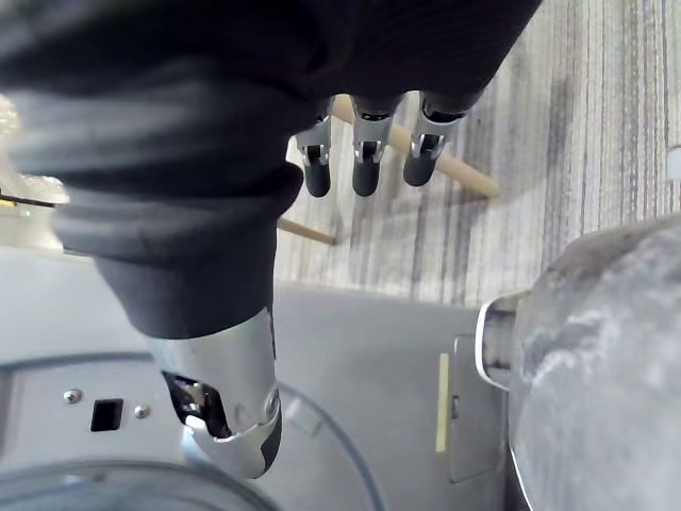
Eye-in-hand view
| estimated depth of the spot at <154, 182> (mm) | 41 |
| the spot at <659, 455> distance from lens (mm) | 70 |
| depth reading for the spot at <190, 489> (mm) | 197 |
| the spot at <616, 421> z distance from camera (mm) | 79 |
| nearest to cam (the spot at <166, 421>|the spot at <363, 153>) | spot at <363, 153> |
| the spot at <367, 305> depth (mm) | 281 |
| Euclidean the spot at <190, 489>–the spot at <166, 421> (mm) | 46 |
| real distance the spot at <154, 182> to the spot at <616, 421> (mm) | 112 |
